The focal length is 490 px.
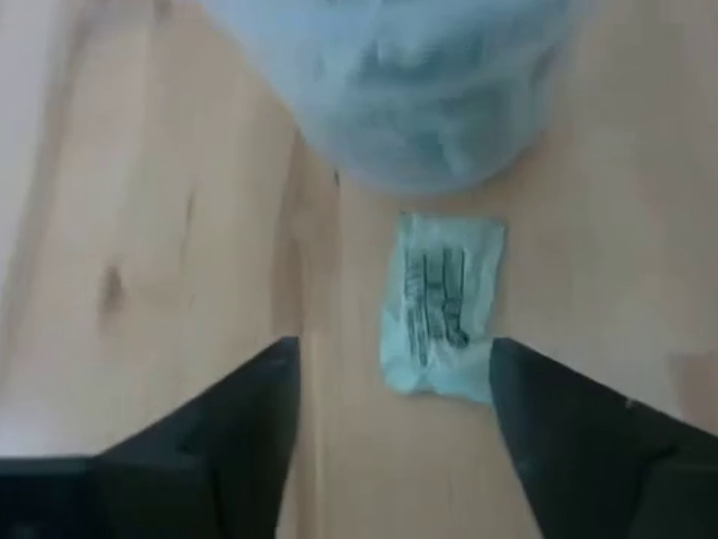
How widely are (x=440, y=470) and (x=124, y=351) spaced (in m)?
0.109

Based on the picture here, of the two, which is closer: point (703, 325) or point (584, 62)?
point (703, 325)

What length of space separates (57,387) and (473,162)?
15.3cm

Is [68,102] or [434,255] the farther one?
[68,102]

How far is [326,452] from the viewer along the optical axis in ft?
0.446

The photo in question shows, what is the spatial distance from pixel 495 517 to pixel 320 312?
0.075 metres

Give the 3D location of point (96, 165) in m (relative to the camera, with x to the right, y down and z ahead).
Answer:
(-0.108, -0.043, 0.198)

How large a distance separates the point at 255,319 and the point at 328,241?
35mm

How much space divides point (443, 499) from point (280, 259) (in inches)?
3.47

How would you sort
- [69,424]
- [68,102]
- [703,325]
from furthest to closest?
[68,102], [69,424], [703,325]

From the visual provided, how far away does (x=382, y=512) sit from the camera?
0.417ft

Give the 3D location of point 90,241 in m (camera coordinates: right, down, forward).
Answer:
(-0.103, -0.011, 0.183)

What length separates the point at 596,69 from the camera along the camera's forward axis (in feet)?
0.554

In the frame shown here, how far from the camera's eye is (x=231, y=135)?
19.0cm

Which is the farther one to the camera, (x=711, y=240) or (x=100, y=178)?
(x=100, y=178)

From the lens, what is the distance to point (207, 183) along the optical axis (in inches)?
7.19

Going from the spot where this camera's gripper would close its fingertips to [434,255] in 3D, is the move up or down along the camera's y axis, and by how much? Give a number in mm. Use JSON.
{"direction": "up", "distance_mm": 25}

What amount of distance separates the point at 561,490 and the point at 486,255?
0.083m

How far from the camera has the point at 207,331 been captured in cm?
15.8

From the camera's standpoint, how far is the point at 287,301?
6.17 inches

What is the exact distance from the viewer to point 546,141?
0.162 meters

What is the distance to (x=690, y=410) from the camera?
0.403ft

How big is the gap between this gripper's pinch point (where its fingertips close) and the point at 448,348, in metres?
0.035

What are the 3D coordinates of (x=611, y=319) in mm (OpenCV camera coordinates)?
(70, 14, 135)

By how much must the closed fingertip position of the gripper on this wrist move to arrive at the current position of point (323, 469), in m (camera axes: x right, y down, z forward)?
(-0.018, 0.035, 0.025)

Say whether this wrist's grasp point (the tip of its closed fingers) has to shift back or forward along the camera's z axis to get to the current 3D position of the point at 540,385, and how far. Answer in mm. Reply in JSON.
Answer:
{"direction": "back", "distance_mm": 27}

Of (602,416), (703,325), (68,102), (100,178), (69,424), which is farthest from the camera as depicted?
(68,102)
